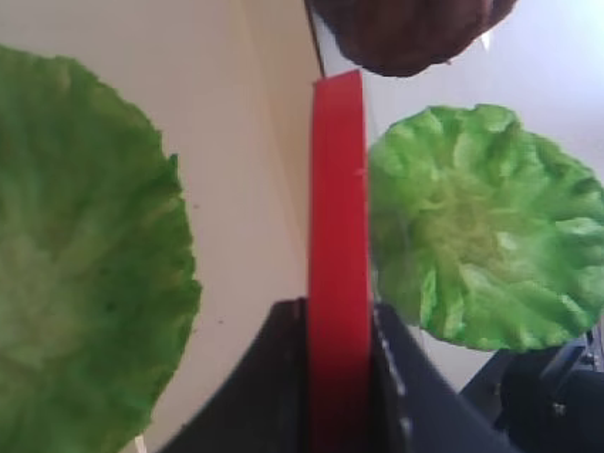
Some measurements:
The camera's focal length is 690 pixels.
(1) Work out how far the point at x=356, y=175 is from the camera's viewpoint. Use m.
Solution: 0.099 meters
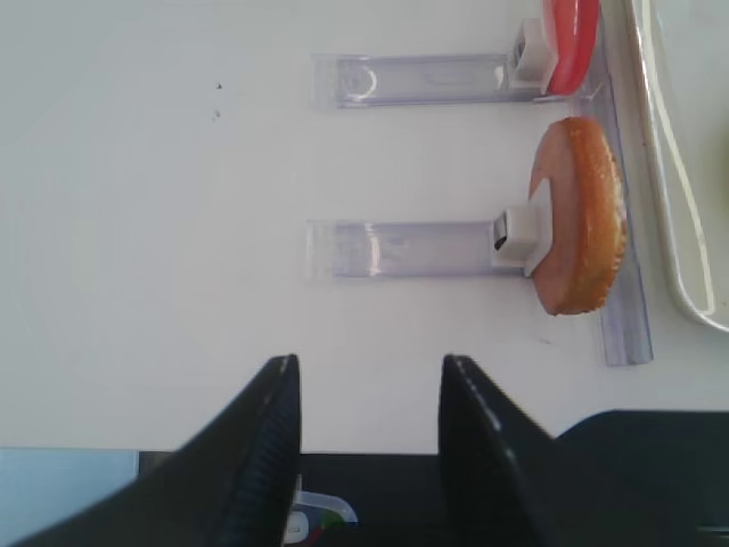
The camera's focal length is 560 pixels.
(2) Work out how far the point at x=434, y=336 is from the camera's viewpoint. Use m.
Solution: 0.312 meters
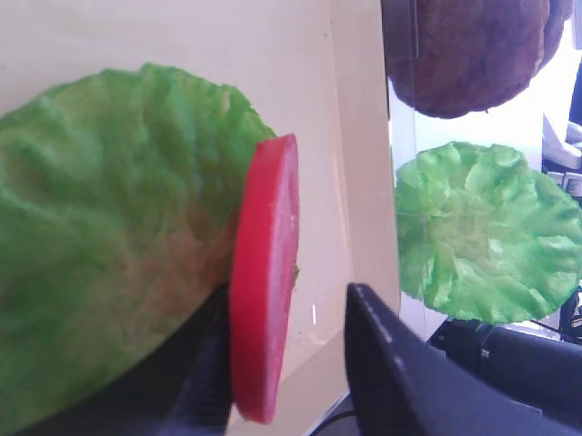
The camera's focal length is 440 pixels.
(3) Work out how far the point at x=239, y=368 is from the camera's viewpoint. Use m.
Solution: 0.103 meters
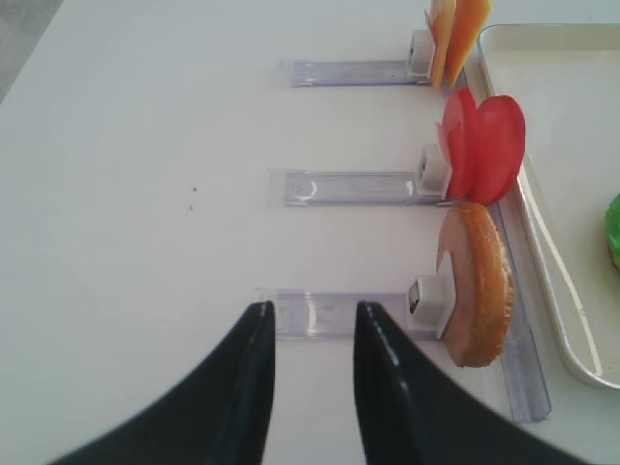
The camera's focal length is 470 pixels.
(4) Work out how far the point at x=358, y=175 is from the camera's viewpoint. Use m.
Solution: 0.406 meters
